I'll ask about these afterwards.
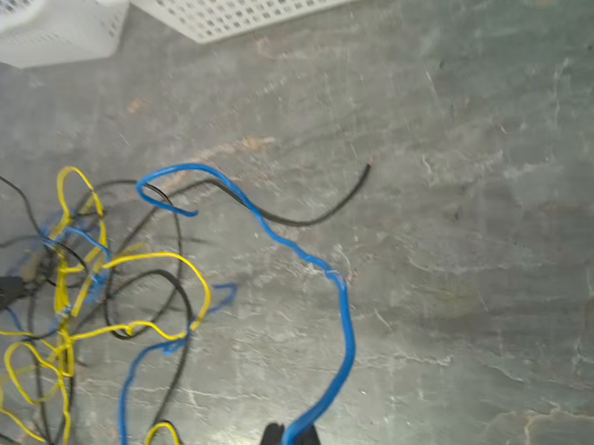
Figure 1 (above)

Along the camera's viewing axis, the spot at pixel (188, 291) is 0.314 metres out.
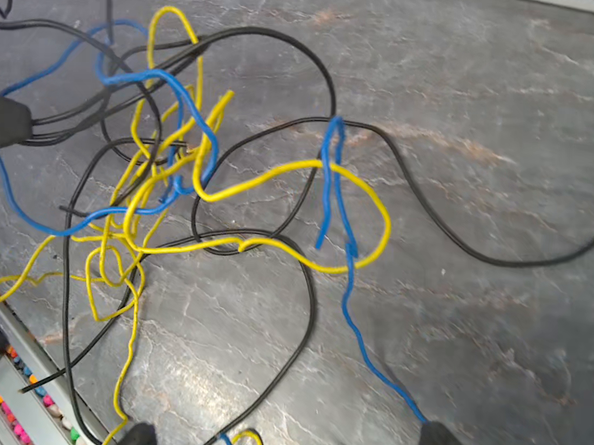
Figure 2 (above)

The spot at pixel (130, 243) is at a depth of 0.285 metres.
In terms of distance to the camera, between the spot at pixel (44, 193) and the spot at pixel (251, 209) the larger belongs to the spot at pixel (44, 193).
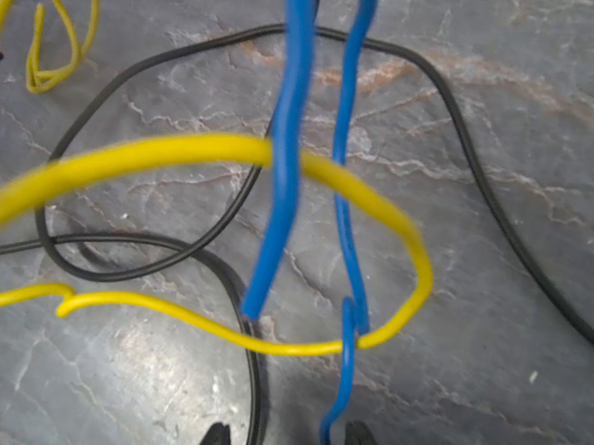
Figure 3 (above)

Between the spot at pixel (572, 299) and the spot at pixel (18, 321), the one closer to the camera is the spot at pixel (572, 299).
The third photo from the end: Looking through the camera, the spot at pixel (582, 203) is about 0.228 metres away.
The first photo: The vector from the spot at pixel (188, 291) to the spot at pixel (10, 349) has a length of 0.231 metres.
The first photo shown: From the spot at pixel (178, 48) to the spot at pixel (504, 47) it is 0.313 metres.
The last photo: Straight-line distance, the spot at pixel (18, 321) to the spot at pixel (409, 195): 0.157 metres.
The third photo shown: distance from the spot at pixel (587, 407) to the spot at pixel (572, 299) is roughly 0.029 metres
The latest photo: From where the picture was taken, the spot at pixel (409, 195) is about 0.127 metres away.
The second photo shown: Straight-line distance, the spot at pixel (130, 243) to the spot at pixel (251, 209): 0.101 metres.
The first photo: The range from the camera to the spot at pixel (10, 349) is 0.375 metres.
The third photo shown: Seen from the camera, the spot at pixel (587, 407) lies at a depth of 0.106 metres.
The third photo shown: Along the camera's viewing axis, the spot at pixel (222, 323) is 0.127 metres out.
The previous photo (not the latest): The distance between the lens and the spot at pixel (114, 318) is 0.274 metres.
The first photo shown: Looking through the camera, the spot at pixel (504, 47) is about 0.271 metres away.
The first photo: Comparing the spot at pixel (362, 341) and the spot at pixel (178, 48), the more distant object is the spot at pixel (178, 48).
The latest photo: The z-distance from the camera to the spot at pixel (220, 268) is 0.131 metres.
